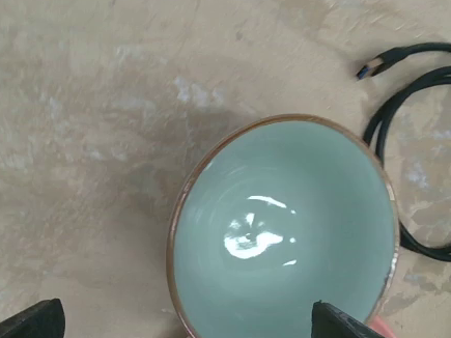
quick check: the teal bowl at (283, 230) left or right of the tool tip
right
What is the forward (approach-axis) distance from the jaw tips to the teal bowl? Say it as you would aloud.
three inches
